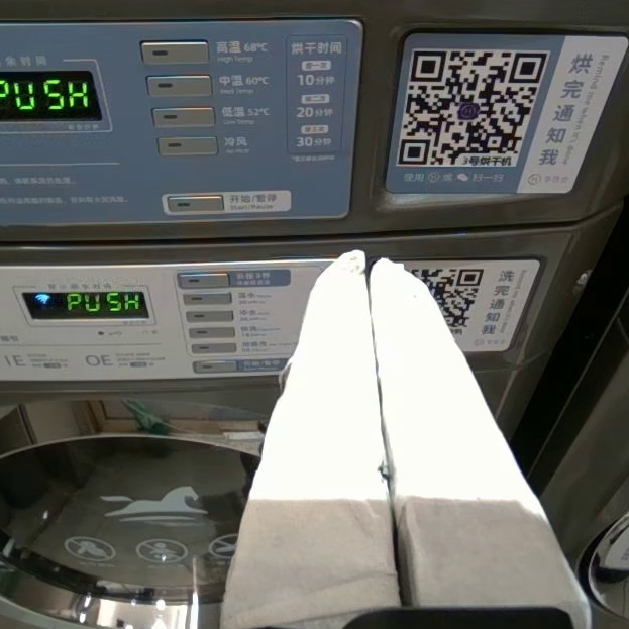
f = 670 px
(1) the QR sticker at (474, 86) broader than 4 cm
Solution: yep
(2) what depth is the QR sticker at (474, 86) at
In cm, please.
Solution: about 30.2 cm
